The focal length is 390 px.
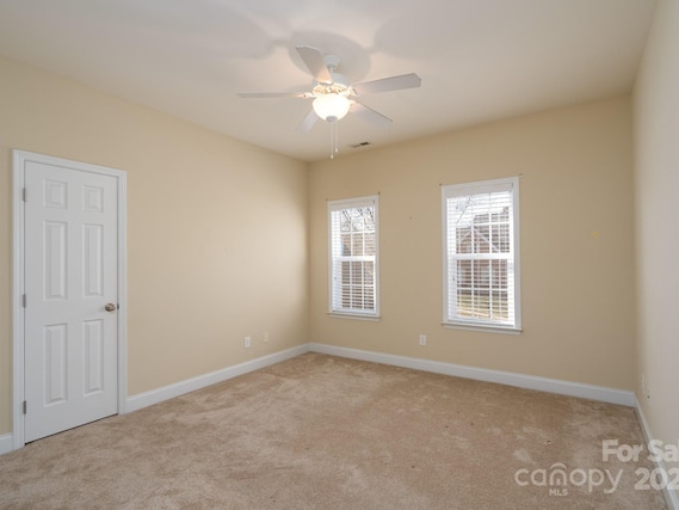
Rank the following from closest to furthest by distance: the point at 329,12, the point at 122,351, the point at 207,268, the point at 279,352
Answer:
the point at 329,12 < the point at 122,351 < the point at 207,268 < the point at 279,352

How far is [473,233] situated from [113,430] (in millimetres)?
3860

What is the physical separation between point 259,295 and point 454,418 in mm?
2704

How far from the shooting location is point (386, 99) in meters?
3.54

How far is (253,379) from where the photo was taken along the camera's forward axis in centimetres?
441

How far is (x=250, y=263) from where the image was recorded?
478 cm

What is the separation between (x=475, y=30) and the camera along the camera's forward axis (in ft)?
8.38

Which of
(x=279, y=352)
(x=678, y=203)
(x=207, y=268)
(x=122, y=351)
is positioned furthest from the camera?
(x=279, y=352)

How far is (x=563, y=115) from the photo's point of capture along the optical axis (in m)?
3.75

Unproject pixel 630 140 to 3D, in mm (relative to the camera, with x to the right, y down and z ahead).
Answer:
(2592, -1021, 3441)

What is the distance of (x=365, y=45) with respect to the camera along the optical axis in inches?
107

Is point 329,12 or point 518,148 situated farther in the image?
point 518,148

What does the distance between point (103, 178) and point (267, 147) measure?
2.05 metres

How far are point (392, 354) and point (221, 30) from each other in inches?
152

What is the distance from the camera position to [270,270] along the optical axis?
16.6 ft

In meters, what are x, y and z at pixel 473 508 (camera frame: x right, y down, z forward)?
(0.75, 1.41, 2.17)

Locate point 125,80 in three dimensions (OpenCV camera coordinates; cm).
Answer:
(-174, -142, 319)

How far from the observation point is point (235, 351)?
180 inches

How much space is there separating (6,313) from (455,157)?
4.31 m

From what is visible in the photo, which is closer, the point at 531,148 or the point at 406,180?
the point at 531,148

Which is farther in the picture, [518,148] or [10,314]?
[518,148]

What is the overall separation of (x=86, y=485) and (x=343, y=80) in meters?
3.08

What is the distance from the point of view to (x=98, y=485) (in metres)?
2.43
